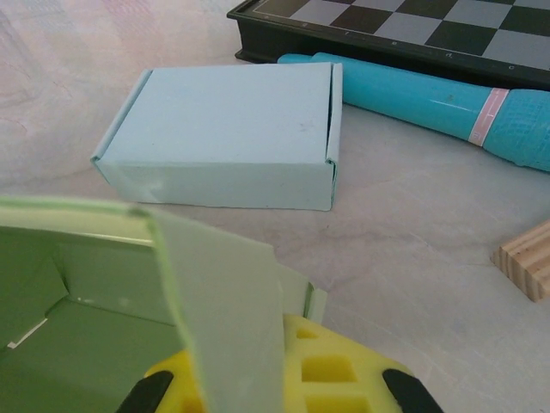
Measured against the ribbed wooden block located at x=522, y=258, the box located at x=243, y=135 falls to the left in the image.
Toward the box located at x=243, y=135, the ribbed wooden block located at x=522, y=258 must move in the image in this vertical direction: up.
